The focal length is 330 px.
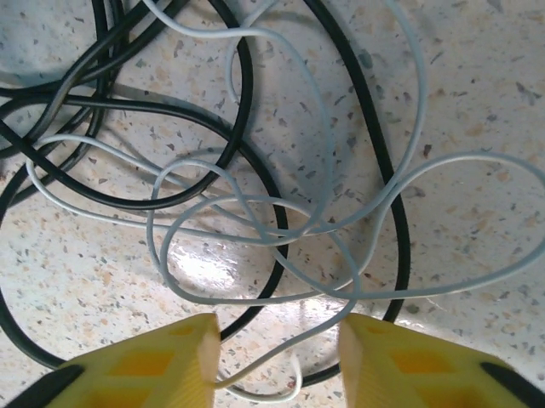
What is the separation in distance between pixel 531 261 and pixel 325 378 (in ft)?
0.235

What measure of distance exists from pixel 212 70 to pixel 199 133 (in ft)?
0.062

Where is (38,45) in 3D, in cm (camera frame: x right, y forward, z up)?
(-7.7, 10.8, 5.3)

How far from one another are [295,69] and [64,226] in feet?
0.333

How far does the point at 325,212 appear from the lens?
10.0 centimetres

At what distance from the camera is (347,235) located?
0.330ft

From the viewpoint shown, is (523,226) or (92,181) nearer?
(523,226)

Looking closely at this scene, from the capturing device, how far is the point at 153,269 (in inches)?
4.71

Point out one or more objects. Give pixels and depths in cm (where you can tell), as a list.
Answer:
- speckled tabletop (485,68): 8.2 cm
- cables (255,195)

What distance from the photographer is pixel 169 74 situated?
0.101 metres

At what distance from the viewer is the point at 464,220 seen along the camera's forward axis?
9.2 cm

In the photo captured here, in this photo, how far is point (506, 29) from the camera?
8.0cm

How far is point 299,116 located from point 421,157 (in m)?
0.036

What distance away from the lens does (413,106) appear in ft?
0.289

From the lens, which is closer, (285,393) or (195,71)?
(195,71)

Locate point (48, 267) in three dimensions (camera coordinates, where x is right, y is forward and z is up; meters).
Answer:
(-0.089, 0.131, -0.024)

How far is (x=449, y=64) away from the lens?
8.4cm
